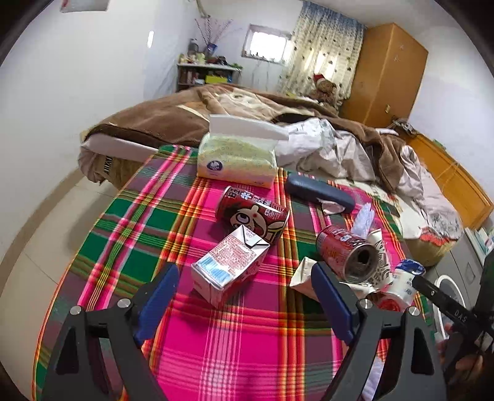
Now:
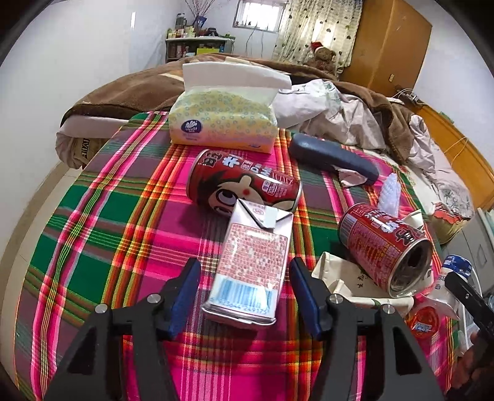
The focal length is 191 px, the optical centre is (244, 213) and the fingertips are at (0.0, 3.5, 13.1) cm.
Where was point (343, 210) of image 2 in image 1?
[321, 230]
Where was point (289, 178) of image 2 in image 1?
[281, 208]
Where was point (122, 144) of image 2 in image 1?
[156, 171]
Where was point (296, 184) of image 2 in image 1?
[286, 211]
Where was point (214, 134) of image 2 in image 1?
[230, 173]
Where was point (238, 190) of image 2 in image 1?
[250, 214]
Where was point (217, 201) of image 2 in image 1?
[236, 220]
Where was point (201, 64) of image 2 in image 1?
[223, 116]
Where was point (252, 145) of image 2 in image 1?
[257, 182]
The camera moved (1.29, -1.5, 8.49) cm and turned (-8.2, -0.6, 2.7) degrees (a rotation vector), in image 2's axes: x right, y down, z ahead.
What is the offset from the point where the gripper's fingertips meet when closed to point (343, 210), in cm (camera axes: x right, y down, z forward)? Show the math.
Same point in image 1: (321, 230)
Lens distortion: too large to triangulate
Estimated depth ≈ 20.6 cm
Right of the camera ≈ 11.9 cm
Down from the camera ≈ -0.3 cm
Offset = (right, down, depth) - fingertips = (11.9, -0.3, 20.6) - (0.0, 3.5, 13.1) = (11.9, -3.8, 7.5) cm
Between the fingers? no
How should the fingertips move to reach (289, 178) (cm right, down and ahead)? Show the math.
Same point in image 1: (281, 208)
Lens distortion: small
Without the rotation = (281, 208) rotated by (8.2, 0.6, -2.7) degrees = (283, 178)
Parallax in x = 283 - 289 = -6 px, too small to triangulate
Estimated depth ≈ 14.3 cm
Right of the camera ≈ 3.5 cm
Down from the camera ≈ -2.7 cm
Offset = (right, down, depth) - fingertips = (3.5, -2.7, 14.3) - (0.0, 3.5, 13.1) = (3.5, -6.2, 1.2) cm
Between the fingers? no
